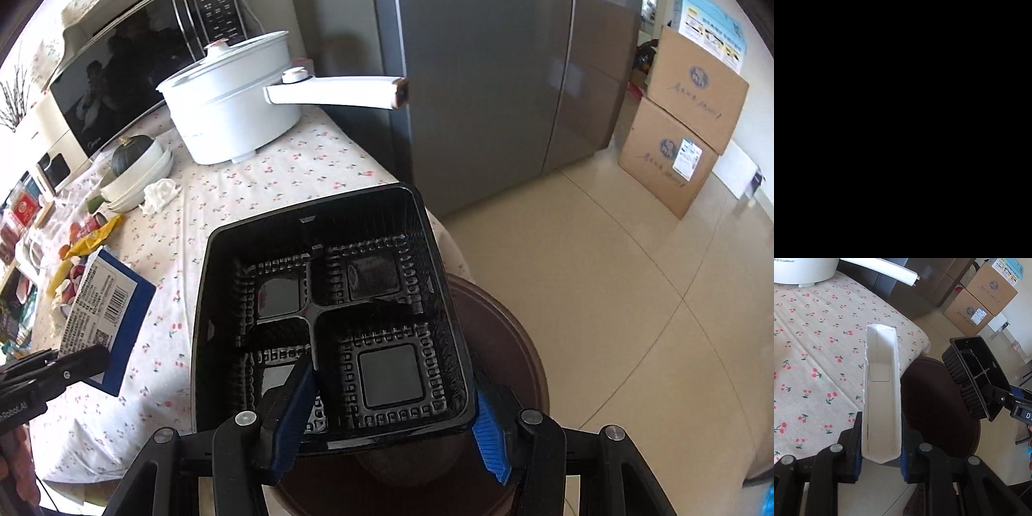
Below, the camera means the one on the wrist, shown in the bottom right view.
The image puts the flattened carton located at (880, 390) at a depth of 0.10 meters.
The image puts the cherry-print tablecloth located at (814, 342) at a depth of 0.24 meters.
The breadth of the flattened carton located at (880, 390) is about 0.02 meters.
